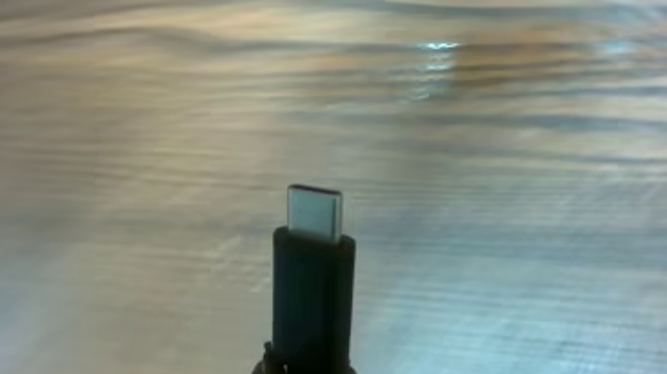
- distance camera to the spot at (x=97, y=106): 0.21m
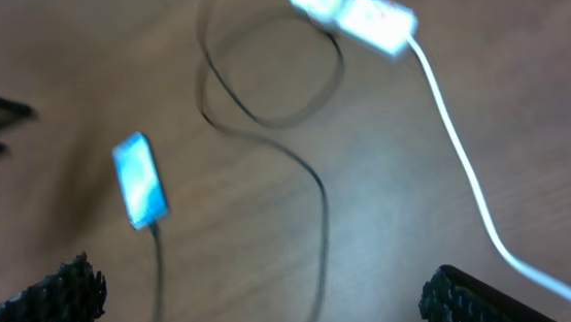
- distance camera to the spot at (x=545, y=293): 0.36m
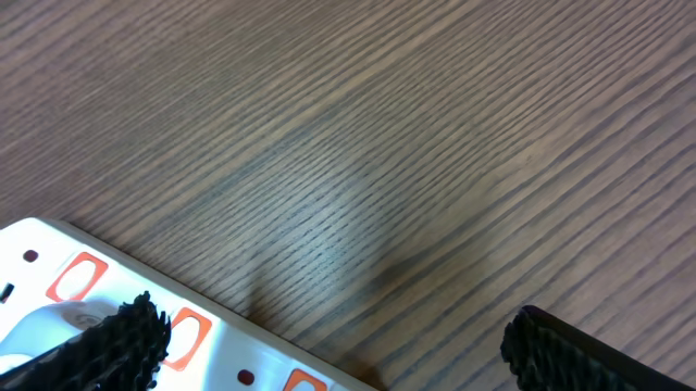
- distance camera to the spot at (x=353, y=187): 0.17m
